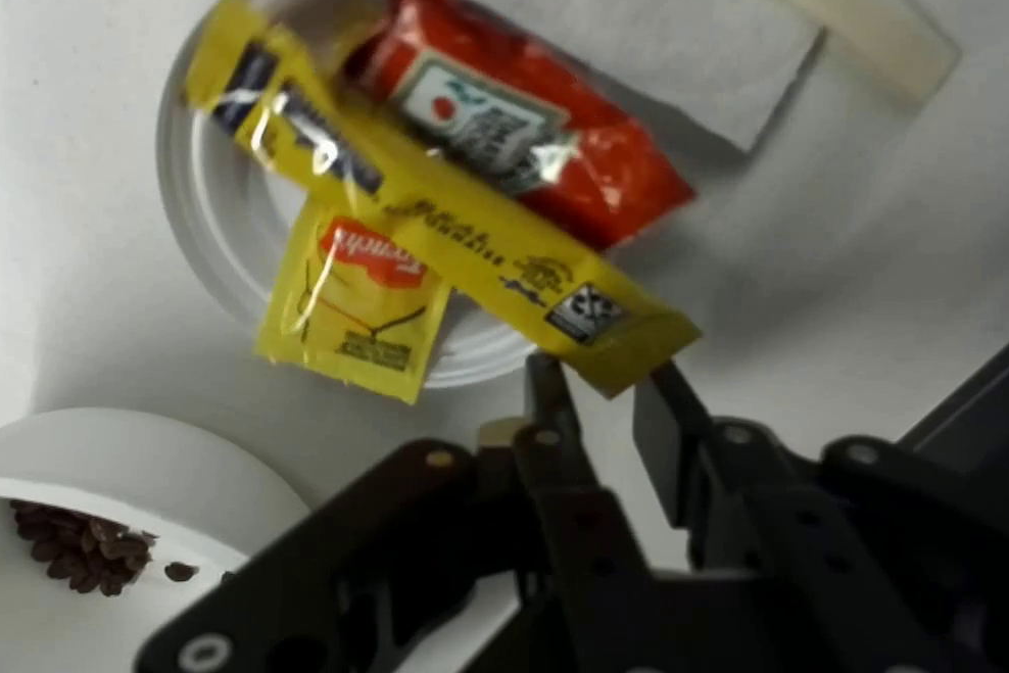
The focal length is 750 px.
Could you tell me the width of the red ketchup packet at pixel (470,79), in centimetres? Probably around 2.5 centimetres.
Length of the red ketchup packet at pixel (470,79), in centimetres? My estimate is 5.9 centimetres.
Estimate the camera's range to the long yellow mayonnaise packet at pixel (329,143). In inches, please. Looks like 5.0 inches.
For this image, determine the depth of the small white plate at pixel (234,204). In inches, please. Estimated at 6.7 inches.
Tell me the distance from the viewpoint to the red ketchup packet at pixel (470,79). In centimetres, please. 13.0 centimetres from the camera.
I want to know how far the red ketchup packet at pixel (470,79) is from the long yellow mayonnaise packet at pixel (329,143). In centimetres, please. approx 2.7 centimetres
